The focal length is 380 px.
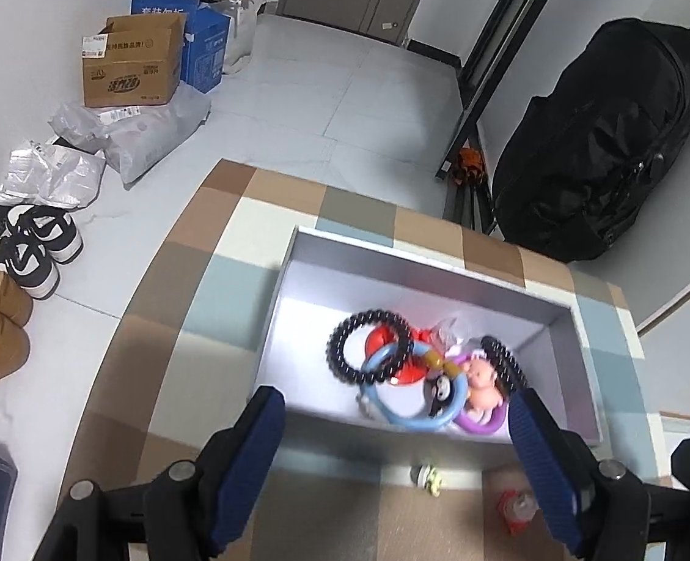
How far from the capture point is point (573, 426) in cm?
17.6

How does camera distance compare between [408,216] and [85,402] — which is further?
[85,402]

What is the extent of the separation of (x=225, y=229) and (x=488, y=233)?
2.809ft

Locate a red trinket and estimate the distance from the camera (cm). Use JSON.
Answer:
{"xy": [516, 509], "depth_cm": 17.3}

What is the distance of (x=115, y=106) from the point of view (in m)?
0.793

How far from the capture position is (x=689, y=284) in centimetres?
32.4

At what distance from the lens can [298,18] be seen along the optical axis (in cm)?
198.1

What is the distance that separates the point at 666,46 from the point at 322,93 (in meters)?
1.238

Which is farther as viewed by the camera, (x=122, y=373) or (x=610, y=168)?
(x=610, y=168)

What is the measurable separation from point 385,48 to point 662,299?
2.127 m

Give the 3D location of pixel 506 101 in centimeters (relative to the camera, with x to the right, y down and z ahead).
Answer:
(53.2, -62.4, 110.4)

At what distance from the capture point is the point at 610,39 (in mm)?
361

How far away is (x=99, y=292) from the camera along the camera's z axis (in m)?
0.643

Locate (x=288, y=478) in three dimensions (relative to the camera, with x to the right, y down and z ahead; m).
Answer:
(-0.031, 0.098, 0.170)

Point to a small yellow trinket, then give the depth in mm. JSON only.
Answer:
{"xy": [429, 479], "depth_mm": 178}

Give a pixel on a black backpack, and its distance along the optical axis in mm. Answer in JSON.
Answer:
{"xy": [610, 141], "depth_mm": 367}

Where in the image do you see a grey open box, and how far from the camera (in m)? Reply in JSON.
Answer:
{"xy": [430, 268], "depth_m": 0.204}

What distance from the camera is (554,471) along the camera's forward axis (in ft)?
0.218

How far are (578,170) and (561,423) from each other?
14.91 inches

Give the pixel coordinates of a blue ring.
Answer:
[414,413]

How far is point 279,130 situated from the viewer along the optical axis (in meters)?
1.107

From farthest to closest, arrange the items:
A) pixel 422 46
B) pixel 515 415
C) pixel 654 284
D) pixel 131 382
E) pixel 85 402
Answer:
pixel 422 46, pixel 85 402, pixel 654 284, pixel 131 382, pixel 515 415
